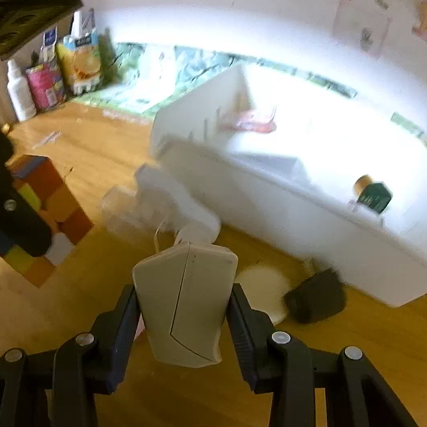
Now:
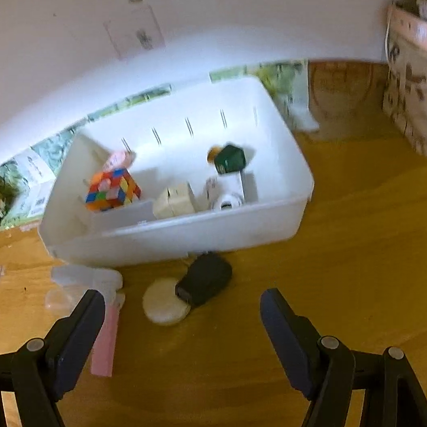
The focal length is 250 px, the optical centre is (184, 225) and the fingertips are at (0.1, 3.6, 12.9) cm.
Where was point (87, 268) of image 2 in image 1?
[186, 195]
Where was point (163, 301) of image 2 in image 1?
[260, 295]
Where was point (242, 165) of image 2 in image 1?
[380, 211]
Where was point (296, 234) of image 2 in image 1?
[399, 307]
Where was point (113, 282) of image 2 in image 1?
[210, 231]
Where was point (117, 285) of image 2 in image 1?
[212, 238]
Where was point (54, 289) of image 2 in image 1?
[122, 192]
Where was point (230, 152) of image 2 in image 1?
[384, 192]
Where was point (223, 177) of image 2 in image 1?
[364, 209]
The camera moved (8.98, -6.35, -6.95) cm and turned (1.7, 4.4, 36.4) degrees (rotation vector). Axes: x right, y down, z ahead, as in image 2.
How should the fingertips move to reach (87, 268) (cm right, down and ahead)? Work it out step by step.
Same point in image 1: (186, 195)
Lens distortion: too large to triangulate
Depth ≈ 28.2 cm
Right of the camera ≈ -11.6 cm
Down from the camera ≈ 5.2 cm
From the fingertips = (right, down, depth) − fingertips = (-11.6, 5.2, 28.2) − (0.1, 3.6, 12.9) = (-11.7, 1.6, 15.3) cm
Between the fingers? no
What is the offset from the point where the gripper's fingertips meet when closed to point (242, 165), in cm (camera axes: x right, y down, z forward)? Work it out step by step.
Same point in image 1: (380, 211)
Lens distortion: too large to triangulate
Depth ≈ 32.5 cm
Right of the camera ≈ 7.8 cm
Down from the camera ≈ -8.2 cm
From the fingertips = (right, down, depth) − fingertips = (7.8, -8.2, 32.5) − (0.1, 3.6, 12.9) = (7.7, -11.8, 19.6) cm
Between the fingers? no
